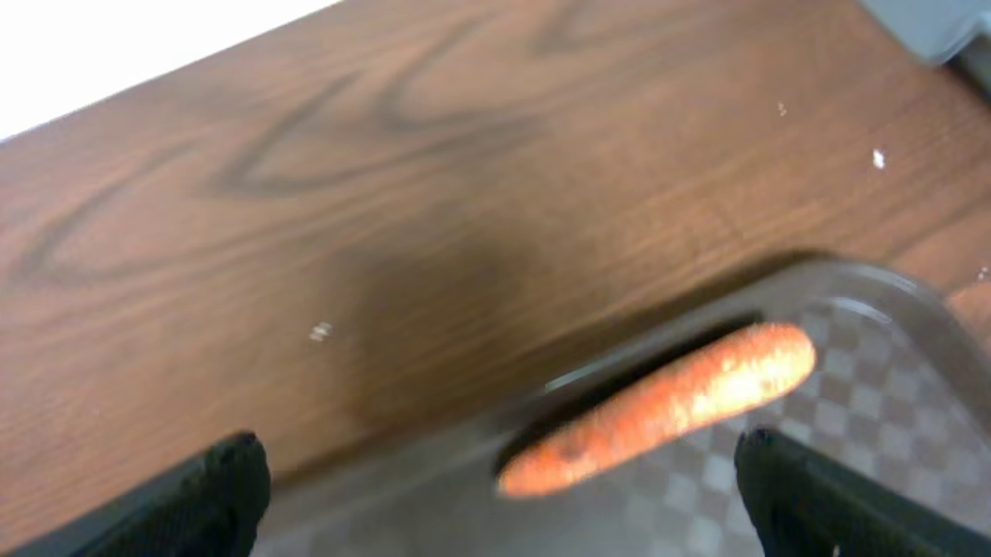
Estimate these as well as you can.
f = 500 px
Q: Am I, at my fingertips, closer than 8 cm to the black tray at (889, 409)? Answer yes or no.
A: no
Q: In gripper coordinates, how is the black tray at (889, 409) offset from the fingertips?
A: right: 16.4 cm, down: 6.8 cm, forward: 9.3 cm
